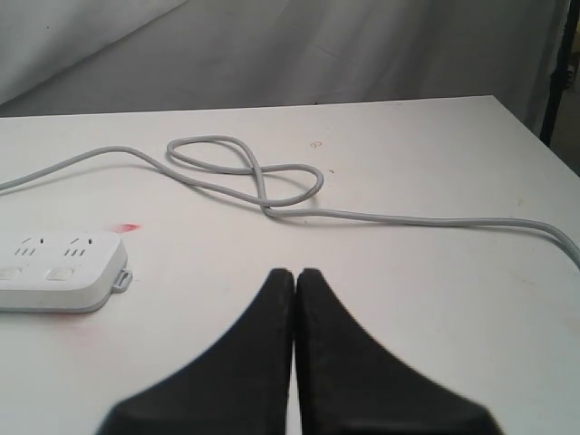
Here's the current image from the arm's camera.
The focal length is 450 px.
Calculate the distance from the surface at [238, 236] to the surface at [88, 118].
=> approx. 383 millimeters
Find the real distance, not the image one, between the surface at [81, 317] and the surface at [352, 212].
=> approx. 248 millimeters
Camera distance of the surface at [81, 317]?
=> approx. 342 millimeters
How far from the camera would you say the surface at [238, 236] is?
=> approx. 417 millimeters
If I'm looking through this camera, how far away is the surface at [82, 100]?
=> approx. 937 millimeters
